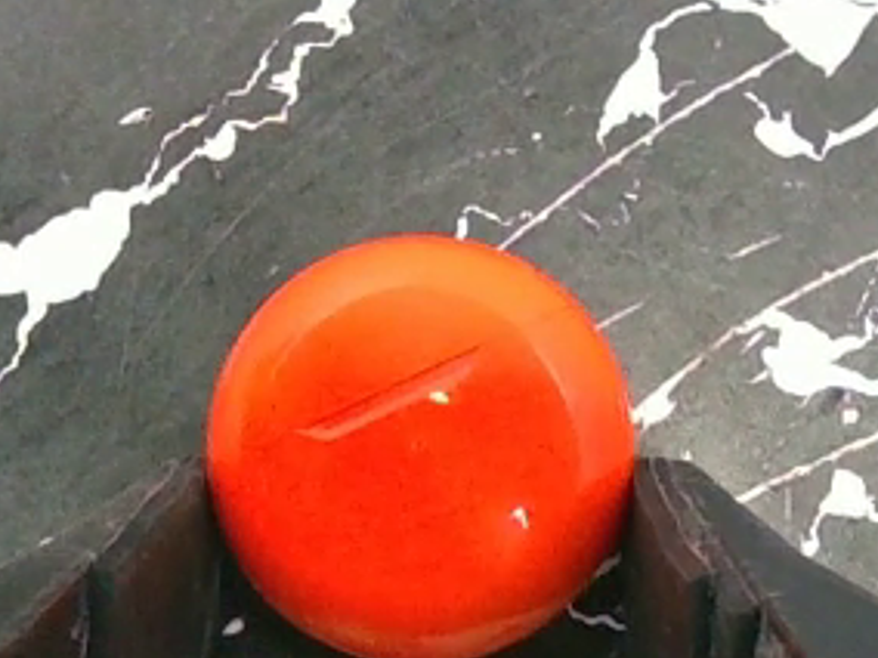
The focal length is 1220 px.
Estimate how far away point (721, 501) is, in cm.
12.3
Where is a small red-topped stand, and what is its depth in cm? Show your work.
Pixel: (418, 406)
Endpoints: (208, 449), (632, 449)
Size in the image = 632 - 208 = 424 px
Real size ~ 4.7 cm
Distance from the camera = focal length * real size / size in the image = 1220 * 4.7 / 424 = 13.5 cm
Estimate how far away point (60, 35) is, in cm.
16.2
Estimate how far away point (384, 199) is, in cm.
15.9
